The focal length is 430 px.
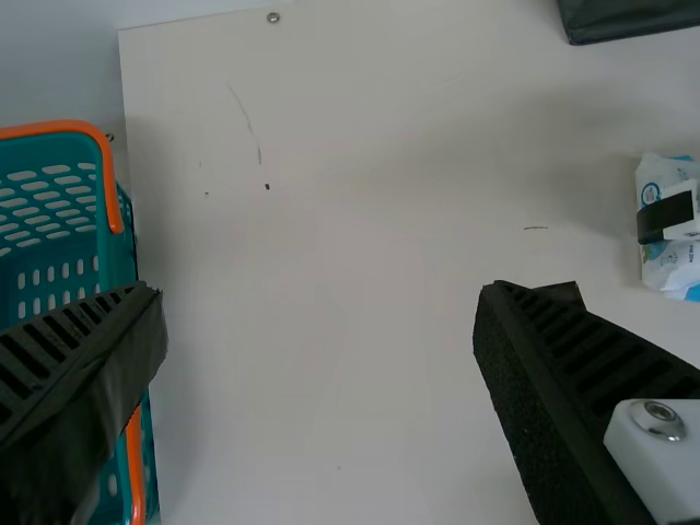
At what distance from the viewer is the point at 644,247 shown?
0.384 meters

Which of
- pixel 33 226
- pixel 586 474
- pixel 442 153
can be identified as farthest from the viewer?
pixel 33 226

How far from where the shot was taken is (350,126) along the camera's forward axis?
0.429m

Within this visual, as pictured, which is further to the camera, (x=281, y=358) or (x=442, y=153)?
(x=442, y=153)

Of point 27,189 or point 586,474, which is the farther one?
point 27,189

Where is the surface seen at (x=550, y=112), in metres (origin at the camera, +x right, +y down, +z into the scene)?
(0.208, -0.149, 0.439)

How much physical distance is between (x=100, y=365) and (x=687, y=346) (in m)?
0.452

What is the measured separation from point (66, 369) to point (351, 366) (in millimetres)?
294

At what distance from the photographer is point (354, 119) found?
0.432m

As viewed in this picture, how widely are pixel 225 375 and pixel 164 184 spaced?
191mm

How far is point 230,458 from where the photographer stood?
13.19 inches

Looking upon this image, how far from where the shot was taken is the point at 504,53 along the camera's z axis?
0.461m

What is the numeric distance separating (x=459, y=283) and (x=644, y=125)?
266mm

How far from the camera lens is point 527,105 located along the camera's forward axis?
44.1 cm

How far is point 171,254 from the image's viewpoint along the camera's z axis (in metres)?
0.387

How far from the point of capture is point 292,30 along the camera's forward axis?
18.26 inches

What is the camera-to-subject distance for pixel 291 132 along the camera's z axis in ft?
1.397

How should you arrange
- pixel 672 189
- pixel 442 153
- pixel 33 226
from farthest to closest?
pixel 33 226, pixel 442 153, pixel 672 189

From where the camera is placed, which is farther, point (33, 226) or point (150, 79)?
point (33, 226)

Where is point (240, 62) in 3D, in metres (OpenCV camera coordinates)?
(-0.117, -0.205, 0.450)

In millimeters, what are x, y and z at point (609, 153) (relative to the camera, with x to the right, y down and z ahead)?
(261, -103, 425)

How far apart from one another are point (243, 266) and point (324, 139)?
149mm

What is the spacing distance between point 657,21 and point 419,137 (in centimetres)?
29.0
